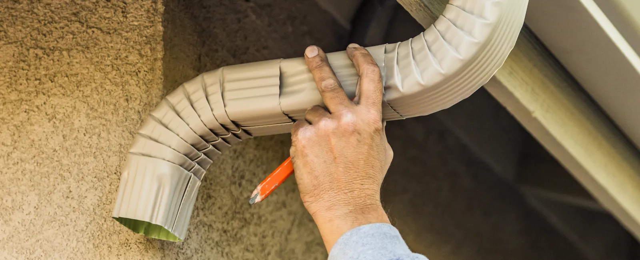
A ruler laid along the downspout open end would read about 0.080 metres.
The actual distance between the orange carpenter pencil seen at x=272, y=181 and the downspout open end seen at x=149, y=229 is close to 0.173 metres.
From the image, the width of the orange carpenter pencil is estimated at 0.012 metres.
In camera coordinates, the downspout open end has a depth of 0.542 metres.
